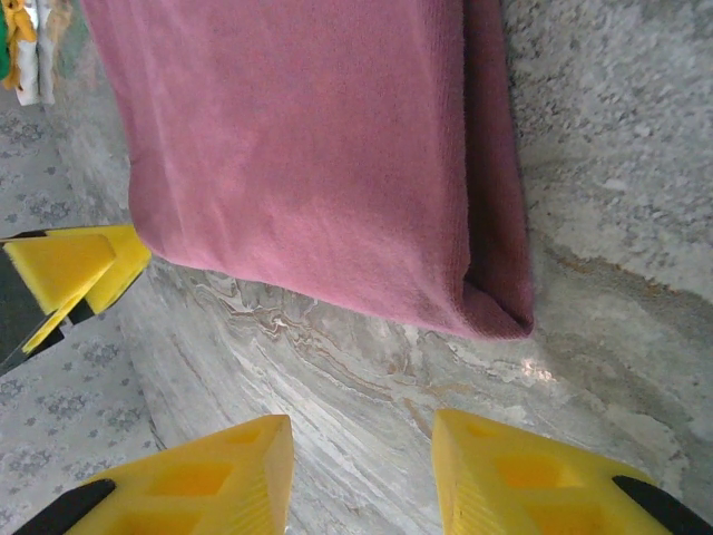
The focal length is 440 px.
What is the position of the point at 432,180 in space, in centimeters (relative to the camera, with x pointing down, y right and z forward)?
(-1.7, 1.5, 8.5)

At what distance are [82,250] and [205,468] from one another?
173 mm

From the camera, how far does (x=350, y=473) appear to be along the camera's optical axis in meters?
0.185

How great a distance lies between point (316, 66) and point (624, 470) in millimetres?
103

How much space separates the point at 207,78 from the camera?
152 mm

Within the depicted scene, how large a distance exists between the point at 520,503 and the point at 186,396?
0.404 metres

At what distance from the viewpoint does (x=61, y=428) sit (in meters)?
0.648

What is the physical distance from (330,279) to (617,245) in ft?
0.232

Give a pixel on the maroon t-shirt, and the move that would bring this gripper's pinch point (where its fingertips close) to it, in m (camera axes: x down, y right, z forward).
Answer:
(312, 167), offset (-0.062, -0.013, 0.022)

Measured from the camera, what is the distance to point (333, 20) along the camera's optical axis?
0.098 m

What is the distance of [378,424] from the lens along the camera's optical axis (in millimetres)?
156

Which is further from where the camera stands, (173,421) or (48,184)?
(48,184)

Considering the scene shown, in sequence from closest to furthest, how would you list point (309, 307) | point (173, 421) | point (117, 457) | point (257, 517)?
1. point (257, 517)
2. point (309, 307)
3. point (173, 421)
4. point (117, 457)

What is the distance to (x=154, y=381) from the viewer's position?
0.533 meters

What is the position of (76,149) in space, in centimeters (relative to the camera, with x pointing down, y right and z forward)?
(-13.0, -31.1, 47.6)

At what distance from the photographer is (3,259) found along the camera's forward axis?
0.184 meters

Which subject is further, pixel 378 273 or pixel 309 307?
pixel 309 307

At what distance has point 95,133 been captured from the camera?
1.233 ft
